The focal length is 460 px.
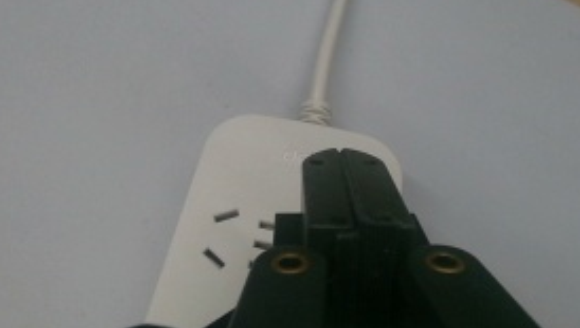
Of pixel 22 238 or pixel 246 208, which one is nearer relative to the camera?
pixel 246 208

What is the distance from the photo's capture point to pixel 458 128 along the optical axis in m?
0.20

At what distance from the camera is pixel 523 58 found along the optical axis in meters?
0.22

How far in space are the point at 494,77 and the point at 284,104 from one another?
0.10 meters

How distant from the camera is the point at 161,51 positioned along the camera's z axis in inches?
8.28

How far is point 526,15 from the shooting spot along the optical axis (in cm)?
23.3

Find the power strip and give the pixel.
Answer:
[265,244]

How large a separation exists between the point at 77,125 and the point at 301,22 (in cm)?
11.3

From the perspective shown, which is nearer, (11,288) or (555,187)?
(11,288)

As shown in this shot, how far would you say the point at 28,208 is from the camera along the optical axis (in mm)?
172

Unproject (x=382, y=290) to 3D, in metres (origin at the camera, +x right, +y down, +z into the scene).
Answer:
(0.015, 0.020, 0.074)

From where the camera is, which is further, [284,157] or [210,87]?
[210,87]

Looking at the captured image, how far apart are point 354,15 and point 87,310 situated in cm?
17.3

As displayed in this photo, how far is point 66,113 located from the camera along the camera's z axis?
0.632 feet

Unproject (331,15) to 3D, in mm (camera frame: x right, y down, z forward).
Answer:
(19, -69, 214)

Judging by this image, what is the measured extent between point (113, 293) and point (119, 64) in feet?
0.34

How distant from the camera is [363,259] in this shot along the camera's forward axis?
73mm

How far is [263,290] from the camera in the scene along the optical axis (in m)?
0.06
